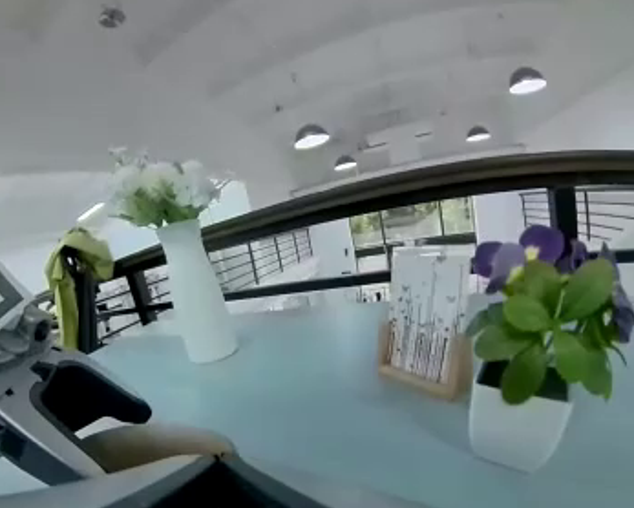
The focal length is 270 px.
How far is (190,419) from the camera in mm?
257

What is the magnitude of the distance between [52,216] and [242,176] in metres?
3.14

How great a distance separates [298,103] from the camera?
4.35 meters

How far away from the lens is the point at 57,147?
6.029 feet

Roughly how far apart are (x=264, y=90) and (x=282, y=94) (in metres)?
0.28

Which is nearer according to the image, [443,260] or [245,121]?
[443,260]

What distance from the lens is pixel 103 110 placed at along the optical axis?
231.3 cm

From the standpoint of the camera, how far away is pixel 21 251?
2466 mm

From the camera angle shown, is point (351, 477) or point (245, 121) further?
point (245, 121)

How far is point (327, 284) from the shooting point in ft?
2.56

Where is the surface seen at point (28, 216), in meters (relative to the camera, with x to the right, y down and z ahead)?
(-3.942, -0.825, 2.597)

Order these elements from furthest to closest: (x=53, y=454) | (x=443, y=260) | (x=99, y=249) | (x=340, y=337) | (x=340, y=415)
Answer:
(x=99, y=249) > (x=340, y=337) > (x=443, y=260) > (x=340, y=415) > (x=53, y=454)

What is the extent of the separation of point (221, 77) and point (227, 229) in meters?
4.05

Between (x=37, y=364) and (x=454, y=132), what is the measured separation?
6.03 meters

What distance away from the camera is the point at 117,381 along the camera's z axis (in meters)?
0.18

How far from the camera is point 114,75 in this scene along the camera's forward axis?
95.56 inches

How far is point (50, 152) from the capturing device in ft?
5.80

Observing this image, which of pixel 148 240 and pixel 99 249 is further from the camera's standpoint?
pixel 148 240

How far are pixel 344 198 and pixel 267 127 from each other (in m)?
4.50

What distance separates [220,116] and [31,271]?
3.79m

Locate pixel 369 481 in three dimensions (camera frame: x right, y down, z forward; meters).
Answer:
(0.051, 0.163, 0.168)

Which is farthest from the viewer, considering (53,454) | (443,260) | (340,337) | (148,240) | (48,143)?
(148,240)

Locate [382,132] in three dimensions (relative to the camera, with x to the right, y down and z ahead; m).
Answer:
(1.227, -2.169, 5.136)
